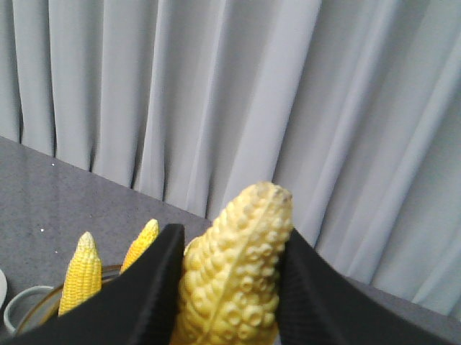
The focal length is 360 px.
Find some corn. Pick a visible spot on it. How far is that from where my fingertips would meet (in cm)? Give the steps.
Where the fingertips would meet: pixel (227, 253), depth: about 12.0 cm
Corn: pixel (227, 303), depth: about 8.6 cm
Ahead = object depth - fingertip depth = 8.6 - 12.0 = -3.4 cm
Right of the fingertips: about 0.0 cm
Down from the fingertips: about 0.3 cm
Total distance = sqrt(ahead^2 + right^2 + down^2) = sqrt((-3.4)^2 + 0.0^2 + 0.3^2) = 3.4 cm
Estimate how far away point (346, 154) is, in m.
0.67
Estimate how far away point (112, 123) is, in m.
0.85
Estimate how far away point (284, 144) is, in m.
0.71
